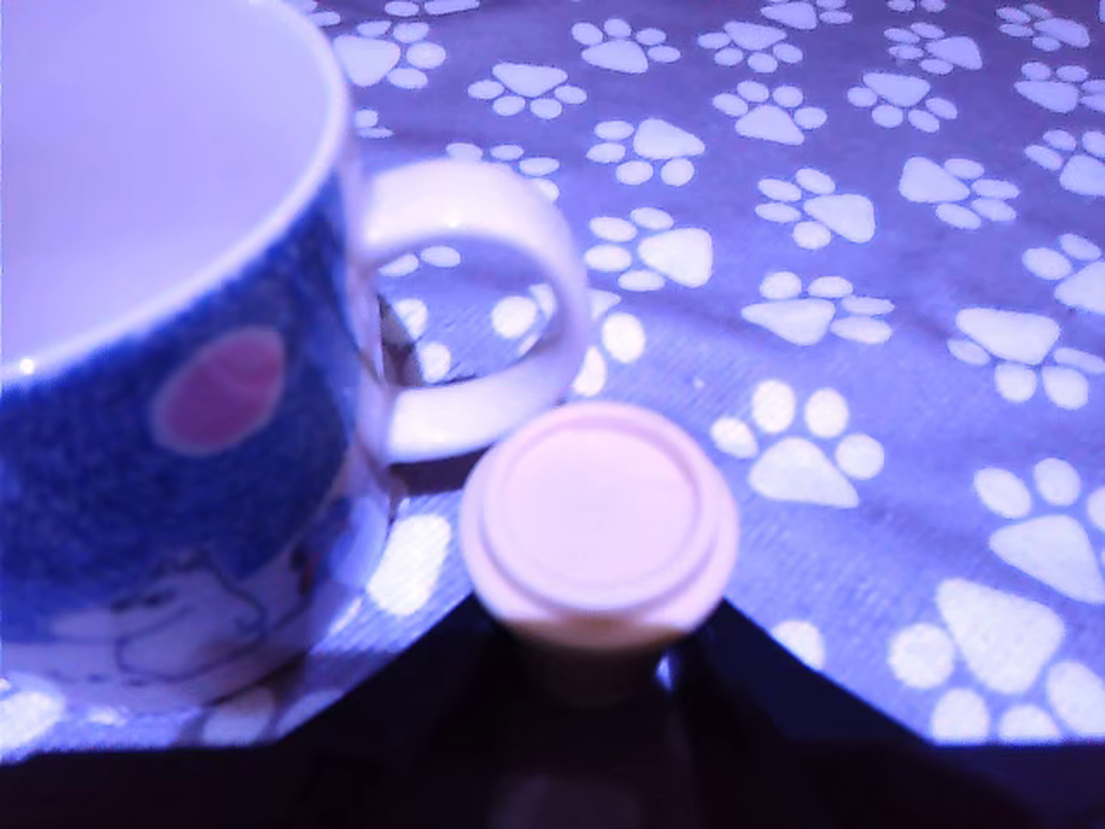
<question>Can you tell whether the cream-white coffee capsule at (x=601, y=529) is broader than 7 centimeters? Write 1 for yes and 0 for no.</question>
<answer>0</answer>
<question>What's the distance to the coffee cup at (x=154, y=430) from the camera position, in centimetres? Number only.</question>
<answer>7.3</answer>
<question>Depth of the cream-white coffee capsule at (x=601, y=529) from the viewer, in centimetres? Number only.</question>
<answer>8.9</answer>
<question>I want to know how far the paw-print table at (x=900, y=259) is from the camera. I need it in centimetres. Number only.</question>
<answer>19.4</answer>
